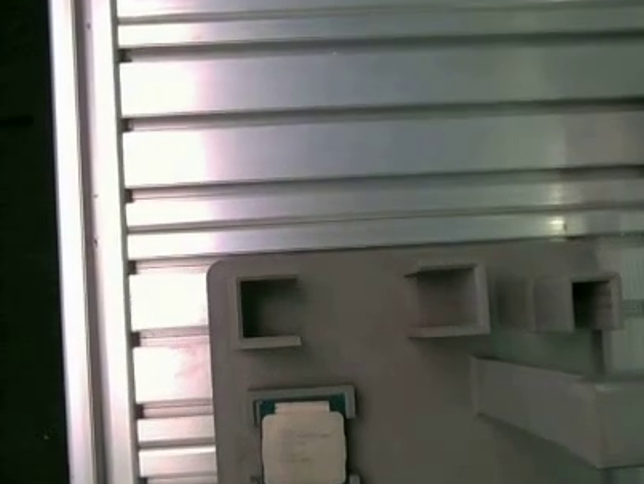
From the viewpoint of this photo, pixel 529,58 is 38.1 cm away.
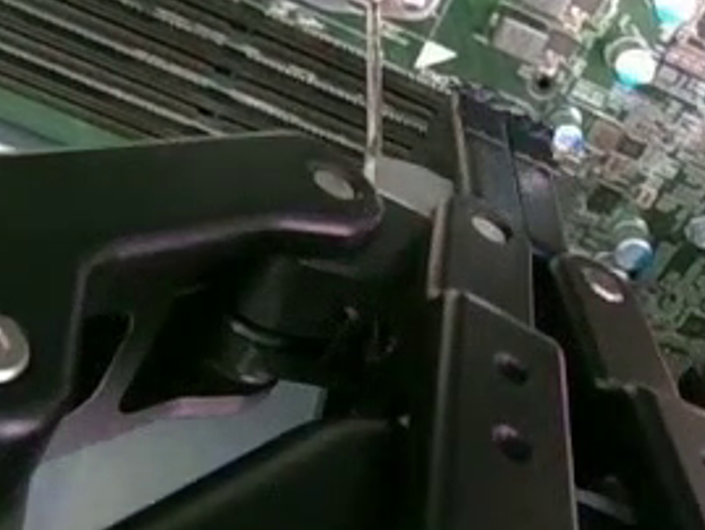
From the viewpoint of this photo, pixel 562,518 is 7.7 cm away.
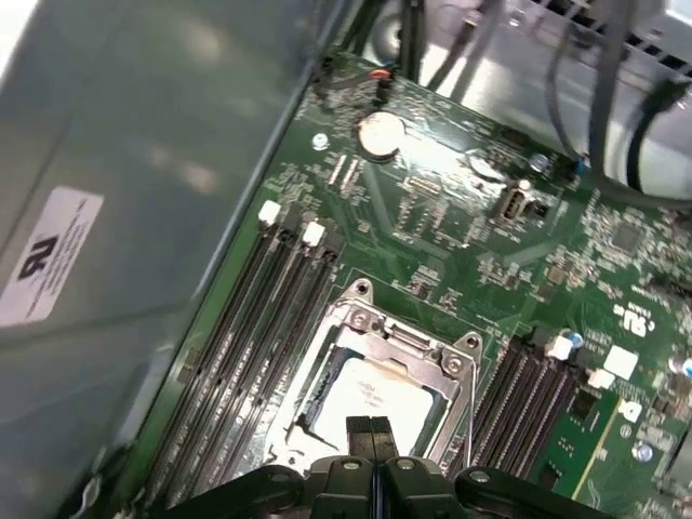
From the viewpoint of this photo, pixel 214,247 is 18.5 cm away.
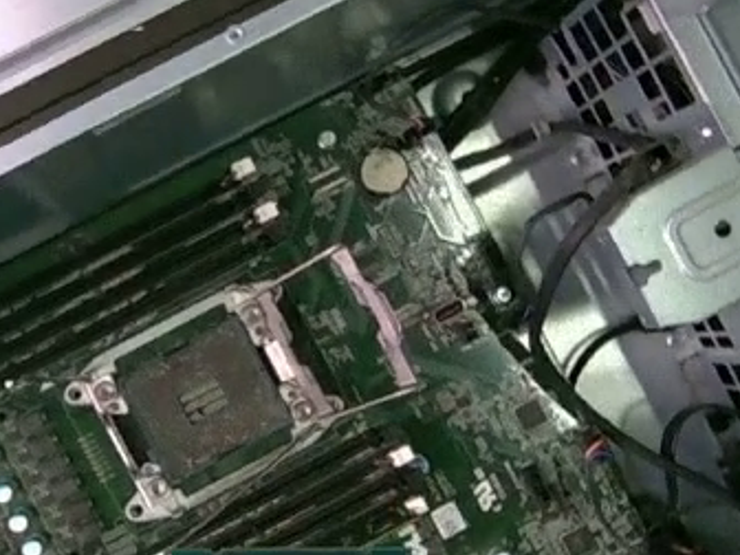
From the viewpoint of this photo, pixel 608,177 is 41.0 cm away.
